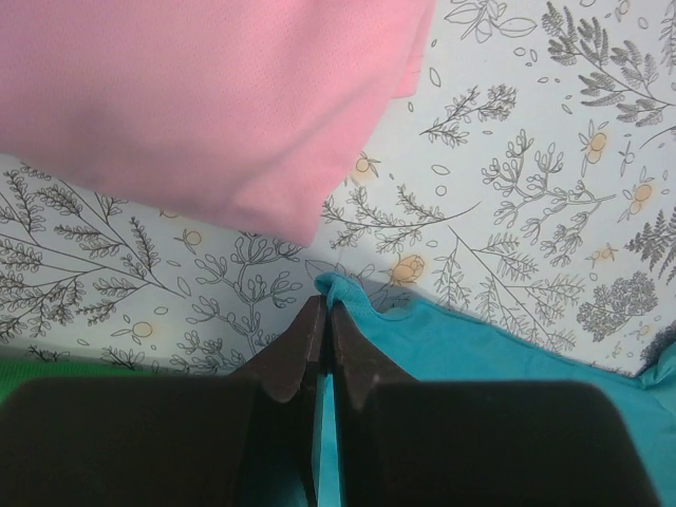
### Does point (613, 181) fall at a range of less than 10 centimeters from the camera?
No

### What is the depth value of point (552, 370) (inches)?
About 11.9 inches

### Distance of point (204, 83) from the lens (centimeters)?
About 14.8 centimeters

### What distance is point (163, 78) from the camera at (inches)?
About 5.7 inches

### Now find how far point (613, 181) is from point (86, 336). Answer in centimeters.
About 30.9 centimeters

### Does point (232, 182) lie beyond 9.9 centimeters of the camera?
Yes

